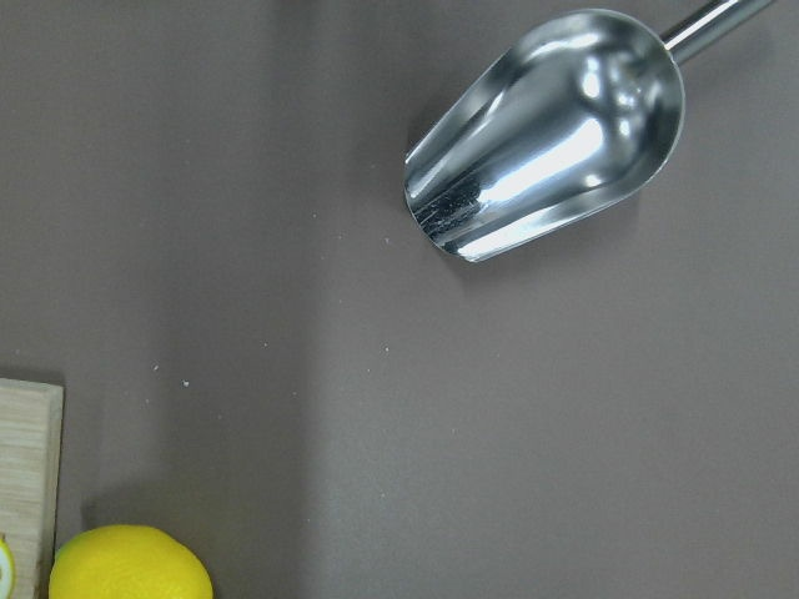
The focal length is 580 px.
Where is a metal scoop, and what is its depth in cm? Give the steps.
Position in the image: (549, 139)
Opposite edges: (520, 40), (655, 175)
Size in pixels = sqrt((655 - 520)^2 + (175 - 40)^2) = 191 px
Real size: about 9.8 cm
Distance from the camera = focal length * real size / size in pixels = 580 * 9.8 / 191 = 29.8 cm
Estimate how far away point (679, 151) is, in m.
0.336
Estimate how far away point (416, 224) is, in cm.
33.6
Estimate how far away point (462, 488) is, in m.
0.346
